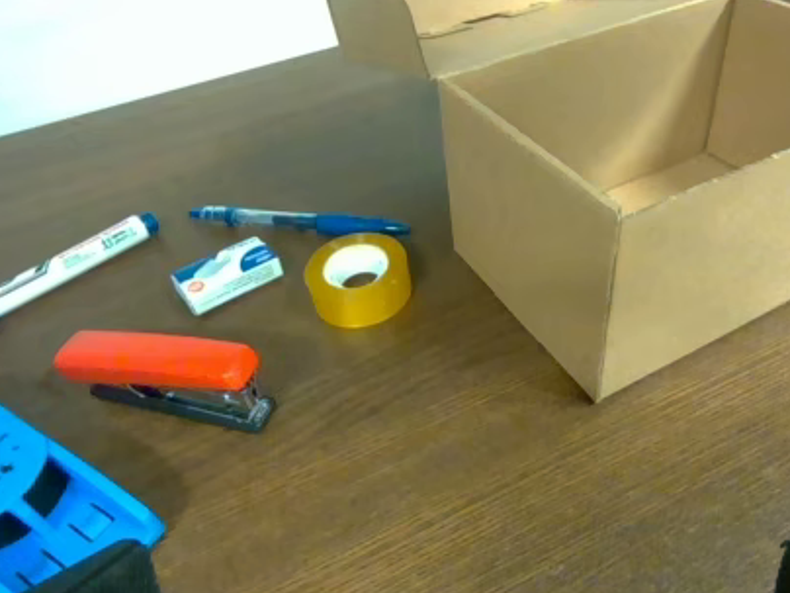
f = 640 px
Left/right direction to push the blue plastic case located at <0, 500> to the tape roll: right.
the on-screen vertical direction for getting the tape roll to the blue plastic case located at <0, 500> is down
